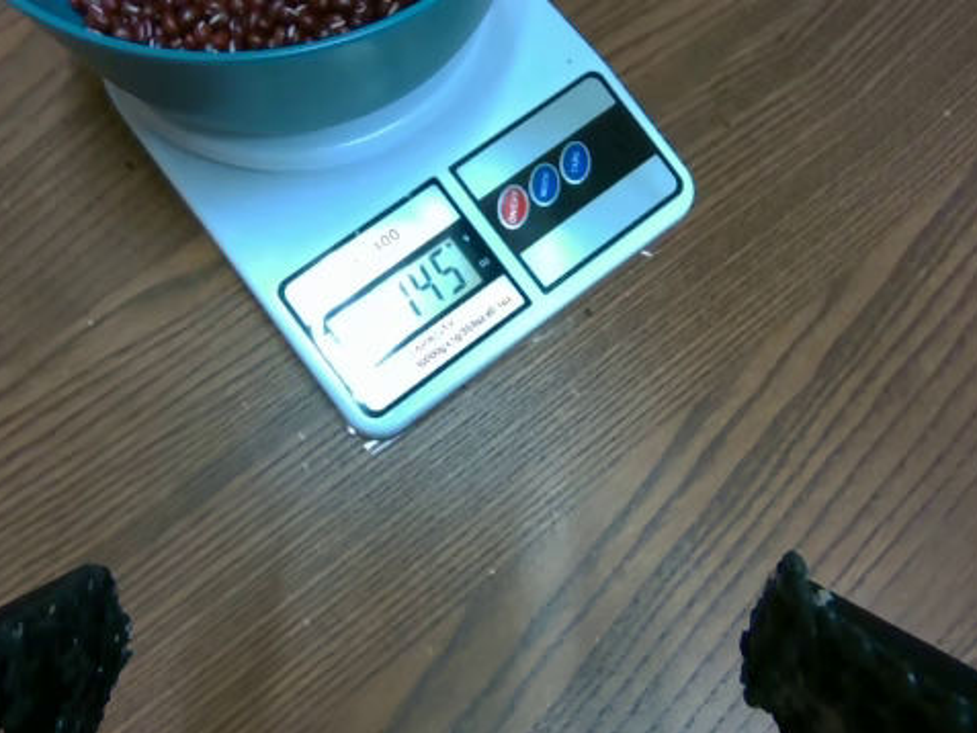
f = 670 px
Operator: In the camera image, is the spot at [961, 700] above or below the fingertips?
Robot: Below.
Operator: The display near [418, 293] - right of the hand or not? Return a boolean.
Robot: False
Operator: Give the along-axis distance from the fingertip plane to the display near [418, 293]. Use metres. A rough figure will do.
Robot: 0.14 m.
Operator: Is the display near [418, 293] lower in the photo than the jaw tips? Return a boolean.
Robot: False.
